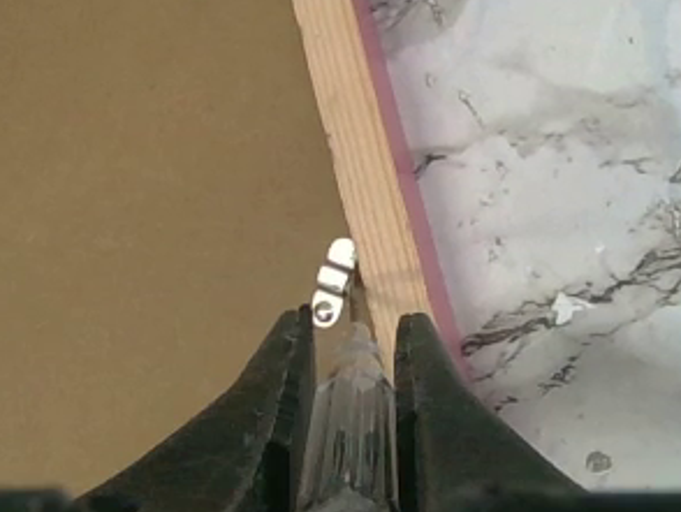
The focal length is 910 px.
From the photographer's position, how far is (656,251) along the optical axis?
0.708 ft

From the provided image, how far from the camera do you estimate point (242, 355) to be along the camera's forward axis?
24.1cm

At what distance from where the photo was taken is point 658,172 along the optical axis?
21.7cm

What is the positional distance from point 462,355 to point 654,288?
0.05 m

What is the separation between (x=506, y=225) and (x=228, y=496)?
0.16 m

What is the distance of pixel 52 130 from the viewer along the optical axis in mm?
267

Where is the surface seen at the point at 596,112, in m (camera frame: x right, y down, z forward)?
(0.064, -0.036, 0.223)

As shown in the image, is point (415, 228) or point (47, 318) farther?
point (47, 318)

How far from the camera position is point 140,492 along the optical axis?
82 mm

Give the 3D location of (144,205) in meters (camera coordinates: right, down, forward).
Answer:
(-0.054, -0.014, 0.254)

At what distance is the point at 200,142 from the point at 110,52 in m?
0.04

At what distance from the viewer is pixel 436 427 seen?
0.10m

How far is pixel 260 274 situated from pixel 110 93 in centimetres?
7.1

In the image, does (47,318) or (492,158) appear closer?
(492,158)

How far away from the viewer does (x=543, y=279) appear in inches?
8.85

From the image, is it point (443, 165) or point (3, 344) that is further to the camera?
point (3, 344)

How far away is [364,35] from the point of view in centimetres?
22.8

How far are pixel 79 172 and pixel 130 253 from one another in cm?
2.9

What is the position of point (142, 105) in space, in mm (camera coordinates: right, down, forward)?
(-55, -42, 257)

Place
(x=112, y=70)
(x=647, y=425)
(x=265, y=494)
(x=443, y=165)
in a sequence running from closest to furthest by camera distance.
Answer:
(x=265, y=494) < (x=647, y=425) < (x=443, y=165) < (x=112, y=70)

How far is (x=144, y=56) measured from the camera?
25.8 cm

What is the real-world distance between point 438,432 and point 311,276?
0.14m

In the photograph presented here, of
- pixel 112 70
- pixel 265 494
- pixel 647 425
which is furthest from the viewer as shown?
pixel 112 70
